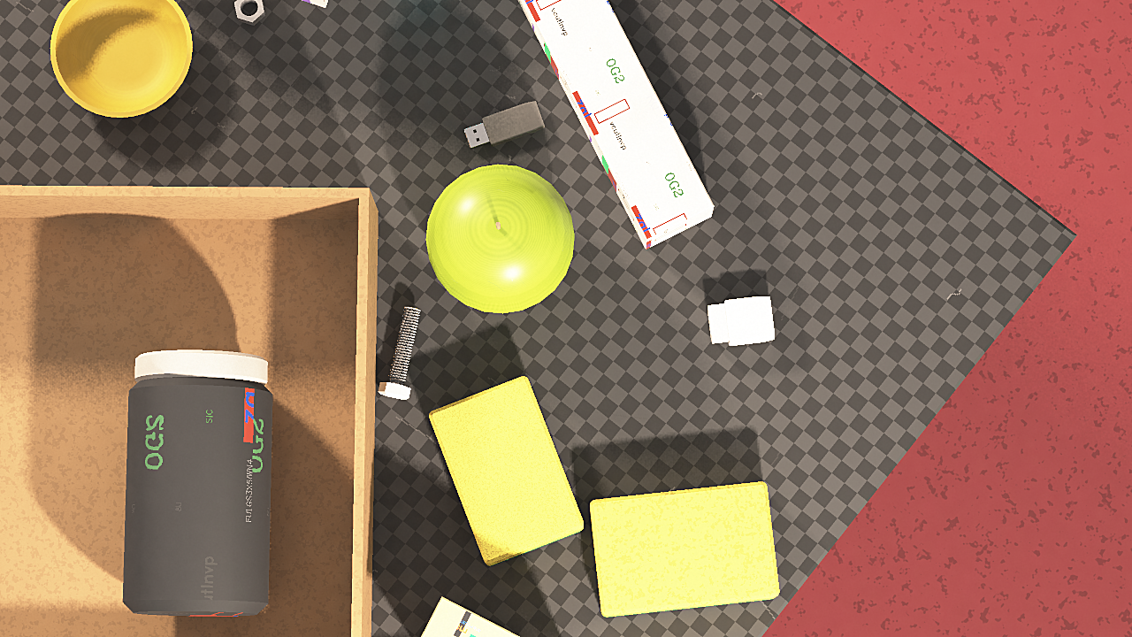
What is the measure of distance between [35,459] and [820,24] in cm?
100.9

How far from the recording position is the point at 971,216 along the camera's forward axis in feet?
5.662

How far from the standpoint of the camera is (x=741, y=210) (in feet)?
5.666

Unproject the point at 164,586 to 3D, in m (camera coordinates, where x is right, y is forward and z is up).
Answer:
(-0.218, 1.617, -0.145)

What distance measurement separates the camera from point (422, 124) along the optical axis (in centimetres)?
173.5

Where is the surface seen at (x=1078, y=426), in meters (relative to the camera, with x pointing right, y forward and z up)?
(0.423, 2.459, -0.090)

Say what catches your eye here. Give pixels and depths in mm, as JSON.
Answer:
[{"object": "sponge", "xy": [507, 471], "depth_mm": 1678}, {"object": "bolt", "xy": [401, 356], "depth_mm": 1705}]

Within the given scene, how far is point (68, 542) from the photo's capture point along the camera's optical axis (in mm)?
1699

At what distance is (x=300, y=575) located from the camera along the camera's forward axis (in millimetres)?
1696

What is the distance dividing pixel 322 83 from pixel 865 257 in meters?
0.332

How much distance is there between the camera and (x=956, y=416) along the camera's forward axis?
8.072ft

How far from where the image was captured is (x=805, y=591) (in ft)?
8.008

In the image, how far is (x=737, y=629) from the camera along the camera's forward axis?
169.3 centimetres

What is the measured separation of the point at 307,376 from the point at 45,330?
0.504 ft
